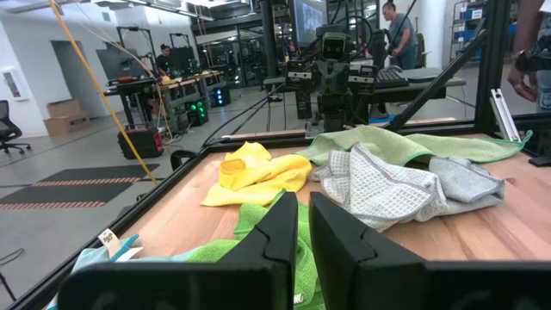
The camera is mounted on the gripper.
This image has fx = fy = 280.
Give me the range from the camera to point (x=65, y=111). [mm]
Looks like 5890mm.

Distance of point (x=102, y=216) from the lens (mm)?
It's about 2361mm away.

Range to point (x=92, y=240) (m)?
Approximately 0.416m.

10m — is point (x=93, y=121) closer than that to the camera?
yes

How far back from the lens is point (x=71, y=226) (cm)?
Depth: 225.3cm.

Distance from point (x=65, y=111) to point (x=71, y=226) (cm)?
Straight line: 487.9cm.

